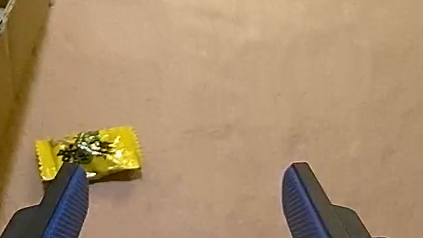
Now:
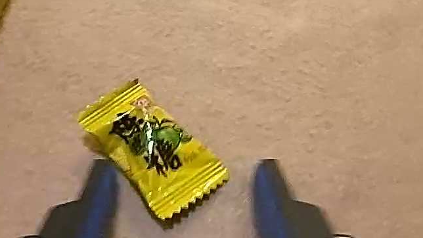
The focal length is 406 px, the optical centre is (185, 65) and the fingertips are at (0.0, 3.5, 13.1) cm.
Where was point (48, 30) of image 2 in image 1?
[80, 36]
